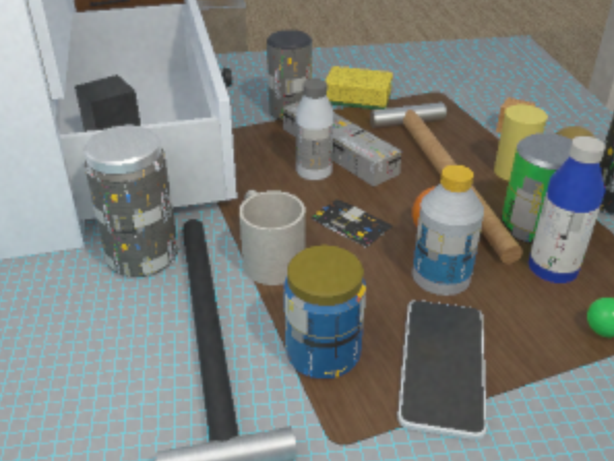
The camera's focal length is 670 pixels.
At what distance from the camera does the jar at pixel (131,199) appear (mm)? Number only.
667

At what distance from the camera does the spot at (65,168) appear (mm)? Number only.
708

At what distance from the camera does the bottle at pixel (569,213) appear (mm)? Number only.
674

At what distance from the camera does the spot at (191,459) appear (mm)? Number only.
534

